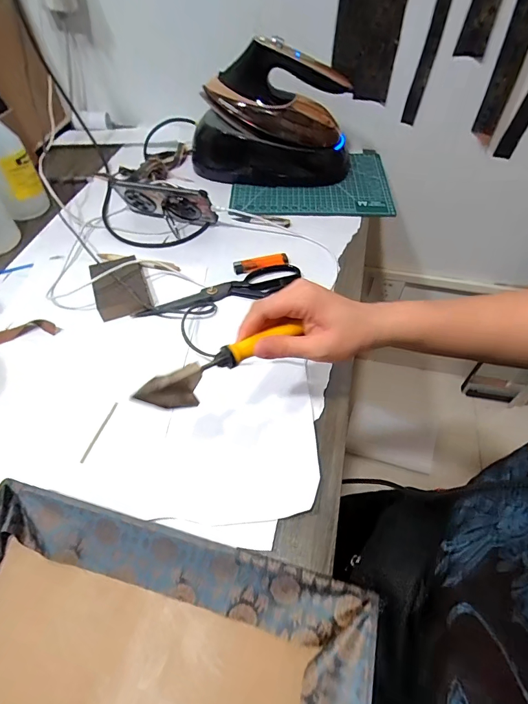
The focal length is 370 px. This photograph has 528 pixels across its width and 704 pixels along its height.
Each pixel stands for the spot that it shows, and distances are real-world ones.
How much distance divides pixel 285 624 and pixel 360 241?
21.28 inches

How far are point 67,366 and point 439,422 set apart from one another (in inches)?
41.08

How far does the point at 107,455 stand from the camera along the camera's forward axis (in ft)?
1.33

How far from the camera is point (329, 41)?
0.68 metres

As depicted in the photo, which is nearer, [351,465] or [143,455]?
[143,455]

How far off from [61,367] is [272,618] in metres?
0.39

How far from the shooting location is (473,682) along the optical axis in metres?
0.19

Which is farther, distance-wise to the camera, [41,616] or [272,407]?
[272,407]

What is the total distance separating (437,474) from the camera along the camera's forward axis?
3.666 feet

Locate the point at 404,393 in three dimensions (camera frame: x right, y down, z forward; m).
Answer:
(0.430, 0.125, 1.143)

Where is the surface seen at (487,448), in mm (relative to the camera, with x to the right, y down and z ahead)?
(679, 294, 1136)

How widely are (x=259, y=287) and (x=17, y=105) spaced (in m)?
0.59

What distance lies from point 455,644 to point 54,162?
96.8 cm

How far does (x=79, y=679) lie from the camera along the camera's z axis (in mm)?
290

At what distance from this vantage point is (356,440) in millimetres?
1125

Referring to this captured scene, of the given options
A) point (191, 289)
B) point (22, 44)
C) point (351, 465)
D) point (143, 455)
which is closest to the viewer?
point (143, 455)

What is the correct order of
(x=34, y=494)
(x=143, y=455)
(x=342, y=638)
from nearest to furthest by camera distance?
(x=342, y=638) < (x=34, y=494) < (x=143, y=455)

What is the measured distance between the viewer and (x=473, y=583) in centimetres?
21.4

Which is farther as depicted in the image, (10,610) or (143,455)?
(143,455)

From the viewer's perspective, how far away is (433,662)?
22.2 centimetres

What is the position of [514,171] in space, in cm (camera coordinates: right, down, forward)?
(56.3, -40.7, 84.2)

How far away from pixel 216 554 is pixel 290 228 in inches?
19.75

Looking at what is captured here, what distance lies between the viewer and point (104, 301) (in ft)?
1.67
